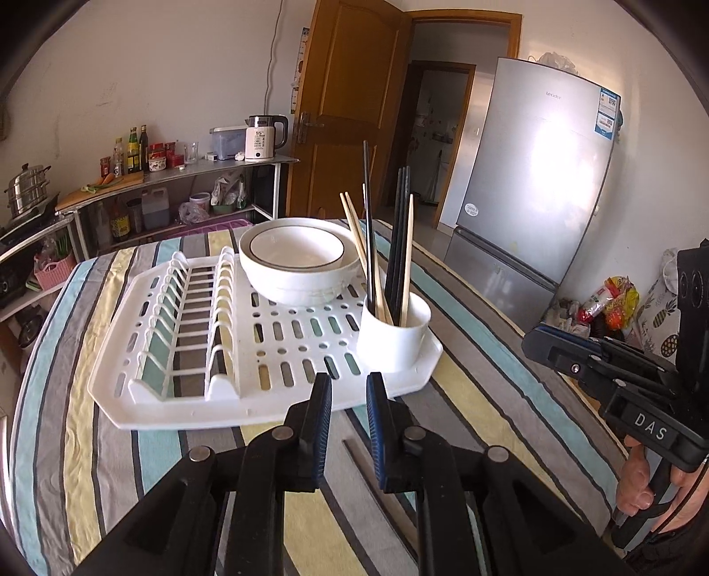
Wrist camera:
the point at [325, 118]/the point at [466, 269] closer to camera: The point at [466, 269].
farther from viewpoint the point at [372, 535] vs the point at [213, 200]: The point at [213, 200].
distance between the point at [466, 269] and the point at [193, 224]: 1.41 m.
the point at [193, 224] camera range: 1.29 m.
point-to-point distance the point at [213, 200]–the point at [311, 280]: 1.41 m.
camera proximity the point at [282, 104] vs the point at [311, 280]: The point at [311, 280].
